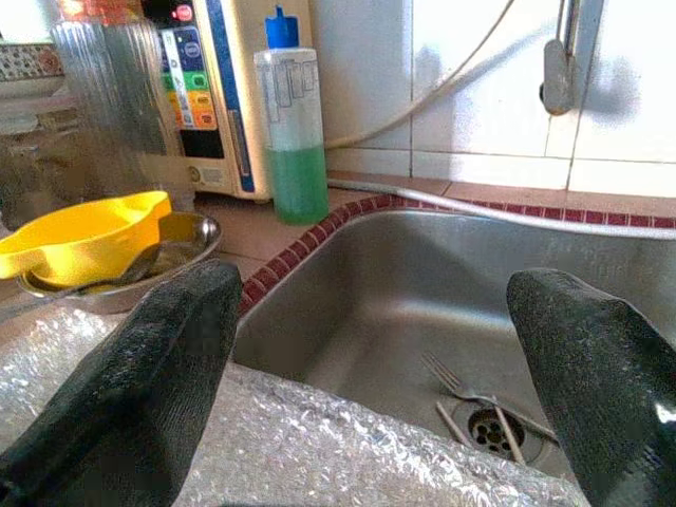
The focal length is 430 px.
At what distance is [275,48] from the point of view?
391mm

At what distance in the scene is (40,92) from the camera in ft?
1.36

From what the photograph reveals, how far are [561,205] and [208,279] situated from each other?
0.46 metres

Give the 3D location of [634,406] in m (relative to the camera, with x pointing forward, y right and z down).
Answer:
(0.061, 0.043, 0.023)

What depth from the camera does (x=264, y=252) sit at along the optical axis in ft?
1.32

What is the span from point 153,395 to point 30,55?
0.48 meters

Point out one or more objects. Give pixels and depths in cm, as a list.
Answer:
- fork (465, 392): 43.1 cm

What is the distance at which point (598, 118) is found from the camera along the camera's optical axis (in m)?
0.45

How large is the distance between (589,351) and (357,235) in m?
0.42

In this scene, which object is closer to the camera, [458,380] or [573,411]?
[573,411]

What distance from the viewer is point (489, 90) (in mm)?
481

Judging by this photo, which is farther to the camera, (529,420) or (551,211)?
(551,211)

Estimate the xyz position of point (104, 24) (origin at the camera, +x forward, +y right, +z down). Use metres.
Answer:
(0.387, -0.215, -0.206)

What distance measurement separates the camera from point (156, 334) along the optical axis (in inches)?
2.58

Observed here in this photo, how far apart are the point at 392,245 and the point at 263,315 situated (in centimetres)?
20.6

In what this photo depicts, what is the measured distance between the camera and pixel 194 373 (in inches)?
2.86

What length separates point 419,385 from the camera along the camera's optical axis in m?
0.45

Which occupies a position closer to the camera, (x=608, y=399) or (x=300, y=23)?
(x=608, y=399)
